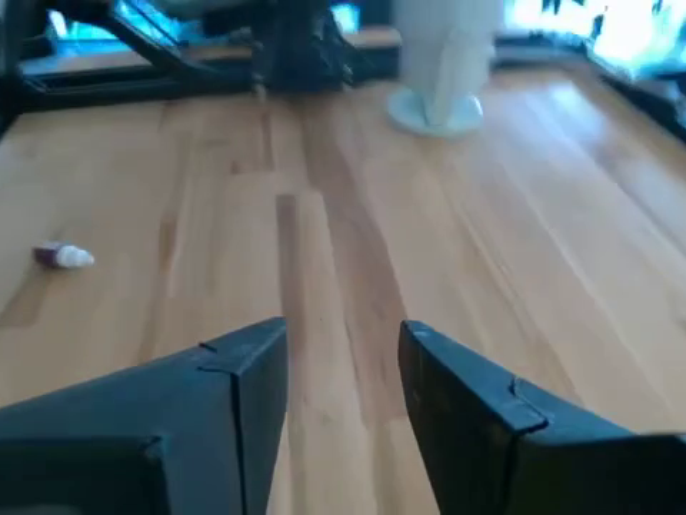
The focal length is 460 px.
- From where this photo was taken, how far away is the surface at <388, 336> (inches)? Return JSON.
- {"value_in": 12.6}
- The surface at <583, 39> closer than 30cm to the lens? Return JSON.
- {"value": false}
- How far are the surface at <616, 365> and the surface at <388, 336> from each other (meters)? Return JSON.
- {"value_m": 0.145}
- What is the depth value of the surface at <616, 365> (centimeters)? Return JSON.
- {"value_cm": 30.8}
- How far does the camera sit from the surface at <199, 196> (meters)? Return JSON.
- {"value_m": 0.430}
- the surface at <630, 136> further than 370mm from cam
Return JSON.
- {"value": true}
